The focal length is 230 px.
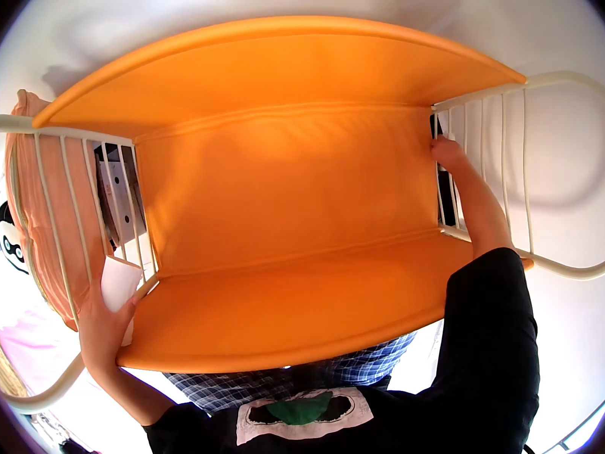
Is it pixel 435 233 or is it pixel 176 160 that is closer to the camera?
pixel 176 160

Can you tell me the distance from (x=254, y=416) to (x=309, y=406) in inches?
2.80

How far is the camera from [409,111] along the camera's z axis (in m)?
0.477

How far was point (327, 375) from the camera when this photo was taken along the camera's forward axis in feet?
1.299

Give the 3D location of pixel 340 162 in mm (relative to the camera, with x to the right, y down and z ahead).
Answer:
(85, -144, 500)

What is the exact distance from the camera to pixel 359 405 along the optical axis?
0.203 m

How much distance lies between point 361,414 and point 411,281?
19.5cm

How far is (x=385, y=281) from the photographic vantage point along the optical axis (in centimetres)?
31.4

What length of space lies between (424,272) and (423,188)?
0.293 meters

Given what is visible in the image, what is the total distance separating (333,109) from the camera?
1.507ft

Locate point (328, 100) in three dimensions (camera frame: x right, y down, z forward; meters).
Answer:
(0.055, -0.279, 0.454)

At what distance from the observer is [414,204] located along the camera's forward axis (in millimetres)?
529

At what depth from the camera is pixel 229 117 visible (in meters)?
0.438

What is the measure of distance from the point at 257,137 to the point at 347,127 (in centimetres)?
20.0

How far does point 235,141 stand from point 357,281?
36.2cm

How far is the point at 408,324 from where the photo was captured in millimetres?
242

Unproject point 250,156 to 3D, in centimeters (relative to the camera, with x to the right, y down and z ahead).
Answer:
(-11.2, -15.0, 47.0)

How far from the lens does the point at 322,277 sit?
36.3 centimetres

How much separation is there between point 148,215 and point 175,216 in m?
0.074
